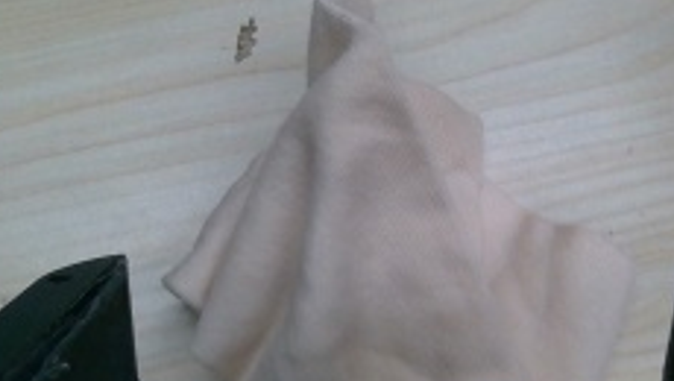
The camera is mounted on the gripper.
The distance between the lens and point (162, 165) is 7 inches.
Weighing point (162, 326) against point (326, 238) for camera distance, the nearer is point (326, 238).
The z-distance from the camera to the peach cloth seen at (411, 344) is 5 inches.
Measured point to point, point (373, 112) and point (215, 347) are 3 inches apart.
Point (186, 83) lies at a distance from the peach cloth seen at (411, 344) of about 4 inches.
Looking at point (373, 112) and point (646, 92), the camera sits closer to point (373, 112).
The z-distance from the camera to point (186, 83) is 8 inches.
